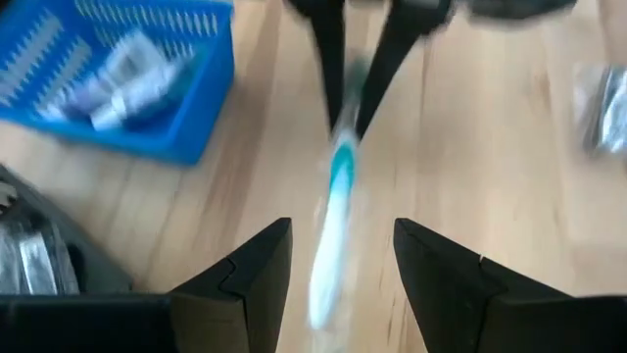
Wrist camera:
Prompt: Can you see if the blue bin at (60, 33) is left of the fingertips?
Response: yes

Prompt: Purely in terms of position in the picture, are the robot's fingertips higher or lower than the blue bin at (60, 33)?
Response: lower

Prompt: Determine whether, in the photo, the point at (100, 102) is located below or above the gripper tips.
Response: above

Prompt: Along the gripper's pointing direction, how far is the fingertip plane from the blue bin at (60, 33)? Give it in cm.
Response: 16.3

